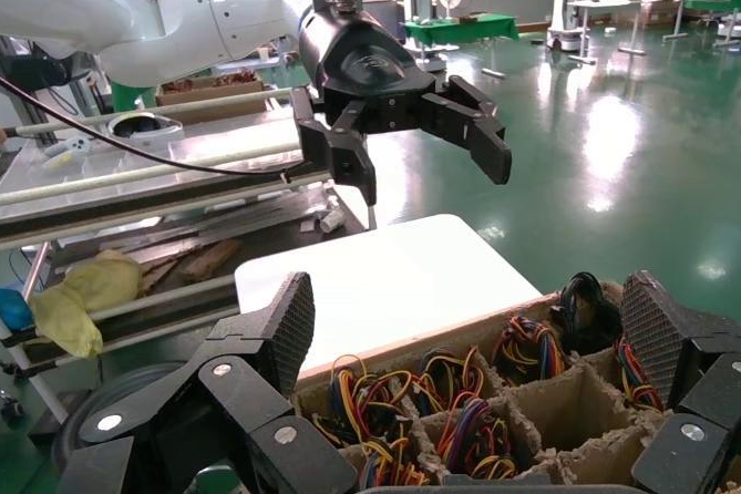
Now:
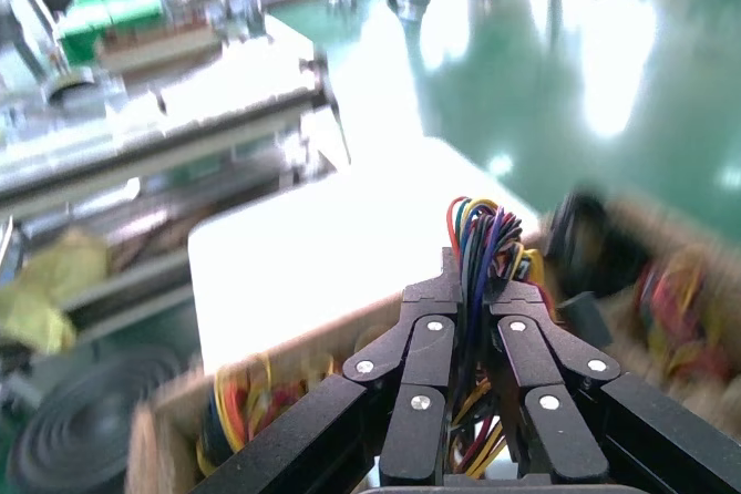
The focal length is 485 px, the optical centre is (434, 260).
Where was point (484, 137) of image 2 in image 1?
[483, 204]
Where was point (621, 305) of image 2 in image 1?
[603, 358]
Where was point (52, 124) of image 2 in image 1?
[118, 152]
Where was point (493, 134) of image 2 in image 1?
[492, 202]
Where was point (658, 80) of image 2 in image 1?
[646, 171]
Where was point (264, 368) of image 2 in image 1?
[361, 366]
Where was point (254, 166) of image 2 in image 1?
[277, 207]
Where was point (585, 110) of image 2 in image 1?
[577, 189]
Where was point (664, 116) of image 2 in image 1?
[649, 204]
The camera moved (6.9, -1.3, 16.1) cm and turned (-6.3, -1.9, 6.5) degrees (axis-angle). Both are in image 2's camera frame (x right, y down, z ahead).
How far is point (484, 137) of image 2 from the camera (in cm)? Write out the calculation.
Match in image 1: (483, 204)
Lens distortion: small
Corrected for the turn = (483, 204) rotated by (6.3, 1.9, -6.5) degrees = (491, 143)
Disparity in x = 491 - 484 = 7 px, too small to triangulate
Estimated depth ≈ 258.3 cm
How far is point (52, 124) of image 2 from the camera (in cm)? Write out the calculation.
Match in image 1: (118, 152)
Lens distortion: small
Corrected for the turn = (118, 152) rotated by (6.3, 1.9, -6.5) degrees = (119, 134)
Disparity in x = 119 - 52 = 67 px
Pixels from centre = 119 - 434 = -315 px
Depth = (focal length × move right - pixels from centre × move ahead) / disparity = (485 × 6.9 - (-315) × 16.1) / 67 = (3346.5 - (-5071.5)) / 67 = 8418 / 67 = 125.6 cm
